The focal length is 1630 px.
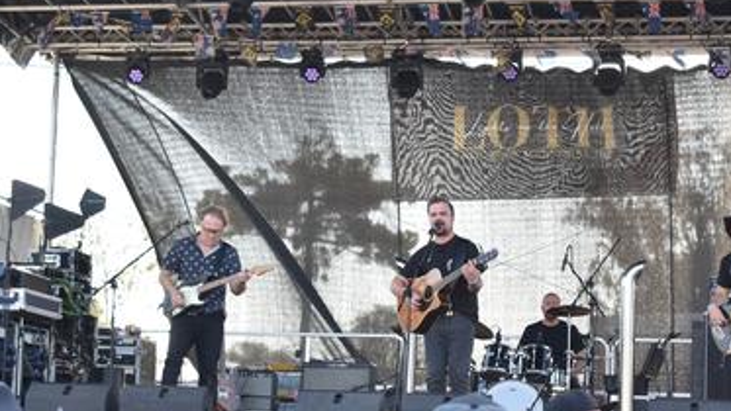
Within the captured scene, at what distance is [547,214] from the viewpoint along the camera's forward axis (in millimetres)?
17058

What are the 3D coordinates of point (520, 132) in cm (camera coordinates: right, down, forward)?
(165, -79, 1739)

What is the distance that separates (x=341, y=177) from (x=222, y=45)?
1981mm

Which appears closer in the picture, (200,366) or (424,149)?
(200,366)

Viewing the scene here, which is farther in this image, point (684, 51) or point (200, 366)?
point (684, 51)

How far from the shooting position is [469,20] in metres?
16.8

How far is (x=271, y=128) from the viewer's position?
17601mm

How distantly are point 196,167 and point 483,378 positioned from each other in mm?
5154

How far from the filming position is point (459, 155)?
57.0 feet

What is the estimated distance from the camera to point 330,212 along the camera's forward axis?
1736cm

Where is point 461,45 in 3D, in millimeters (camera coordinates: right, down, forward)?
(1048, -1742, 17768)

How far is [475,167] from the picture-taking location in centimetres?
1730

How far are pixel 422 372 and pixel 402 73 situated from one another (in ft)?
10.3

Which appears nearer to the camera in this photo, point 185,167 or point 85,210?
point 85,210

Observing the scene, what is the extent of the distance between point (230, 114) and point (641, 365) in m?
5.21

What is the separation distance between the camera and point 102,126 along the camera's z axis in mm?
17873

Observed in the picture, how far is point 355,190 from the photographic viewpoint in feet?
57.1

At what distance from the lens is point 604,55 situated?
56.0 ft

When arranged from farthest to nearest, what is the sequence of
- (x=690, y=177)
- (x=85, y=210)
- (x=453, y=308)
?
(x=690, y=177)
(x=85, y=210)
(x=453, y=308)

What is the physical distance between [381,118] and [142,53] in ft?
9.16

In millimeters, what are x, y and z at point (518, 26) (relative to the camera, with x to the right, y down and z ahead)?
(1616, -1896, 17222)

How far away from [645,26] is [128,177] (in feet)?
18.9

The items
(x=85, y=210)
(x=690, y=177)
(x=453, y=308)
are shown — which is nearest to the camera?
(x=453, y=308)
